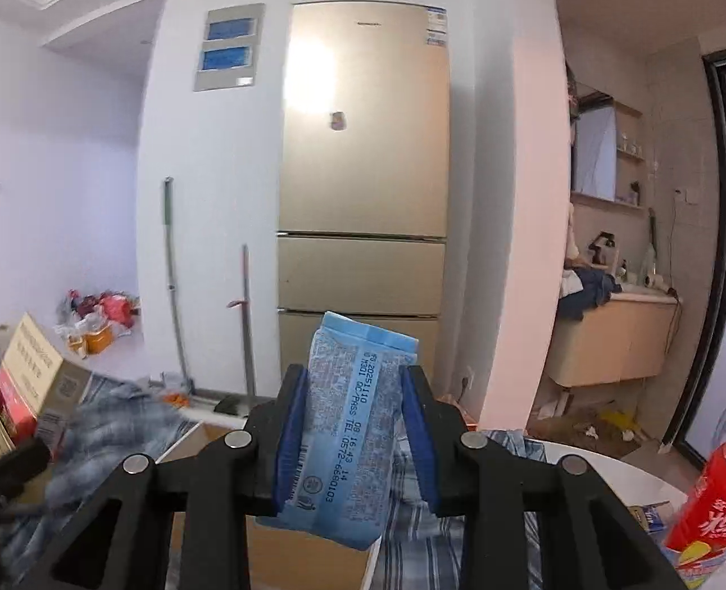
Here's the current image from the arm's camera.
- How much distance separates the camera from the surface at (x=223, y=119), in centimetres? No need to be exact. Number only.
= 139
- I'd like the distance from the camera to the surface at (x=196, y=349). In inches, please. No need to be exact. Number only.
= 66
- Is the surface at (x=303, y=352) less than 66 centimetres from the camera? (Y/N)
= N
